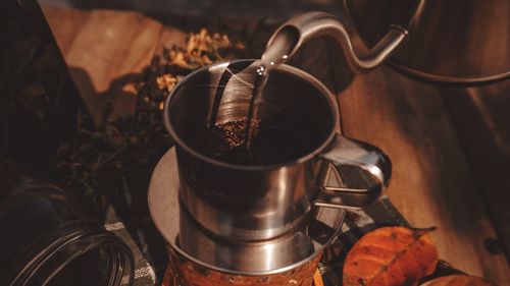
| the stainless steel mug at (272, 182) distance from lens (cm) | 26 |
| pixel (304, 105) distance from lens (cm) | 29 |
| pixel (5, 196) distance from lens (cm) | 30 |
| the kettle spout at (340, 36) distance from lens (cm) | 30 |
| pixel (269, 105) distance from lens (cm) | 30 |
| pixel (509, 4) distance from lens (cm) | 34 |
